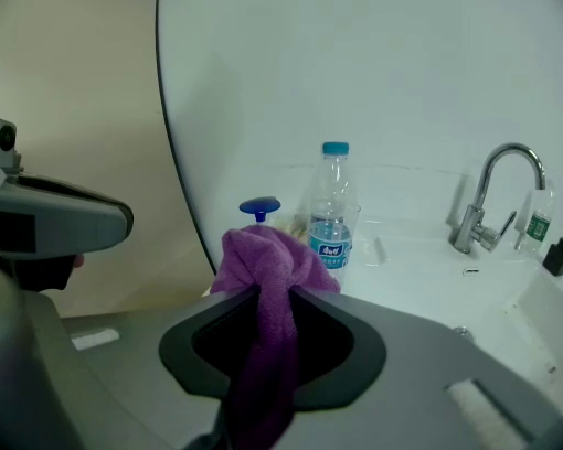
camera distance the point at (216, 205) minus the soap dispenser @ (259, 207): 0.390 meters
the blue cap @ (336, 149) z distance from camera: 0.177 meters
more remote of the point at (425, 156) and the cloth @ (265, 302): the point at (425, 156)
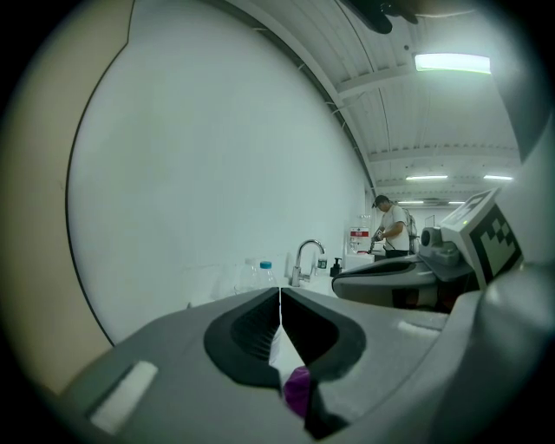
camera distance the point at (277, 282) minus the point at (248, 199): 0.113 meters
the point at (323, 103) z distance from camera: 1.304 meters
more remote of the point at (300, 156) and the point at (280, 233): the point at (300, 156)
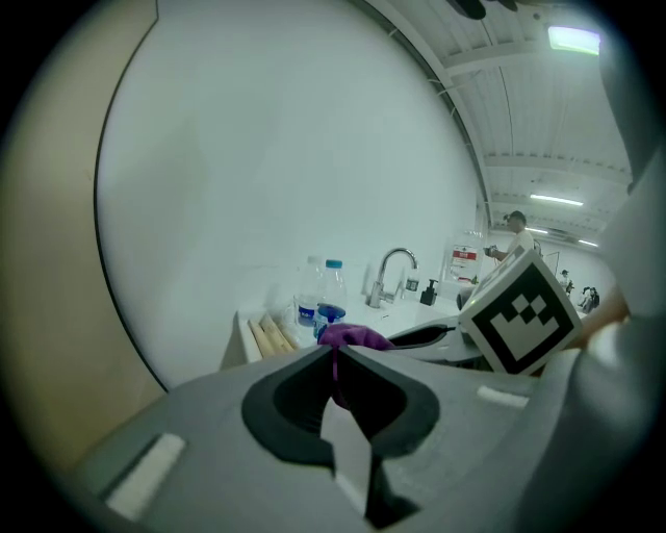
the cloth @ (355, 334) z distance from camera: 0.174 meters
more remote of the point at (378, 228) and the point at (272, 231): the point at (378, 228)
